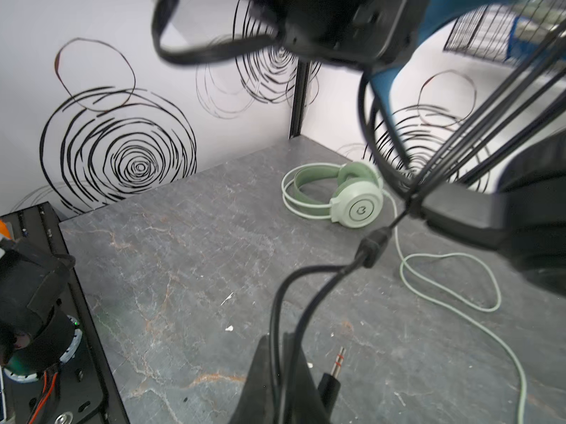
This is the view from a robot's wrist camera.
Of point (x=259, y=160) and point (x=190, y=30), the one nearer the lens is point (x=190, y=30).
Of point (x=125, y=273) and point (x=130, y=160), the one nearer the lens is point (x=125, y=273).
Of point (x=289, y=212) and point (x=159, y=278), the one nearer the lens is point (x=159, y=278).
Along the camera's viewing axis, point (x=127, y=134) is 51.3 centimetres out.
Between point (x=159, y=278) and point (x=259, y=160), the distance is 40.9 centimetres.
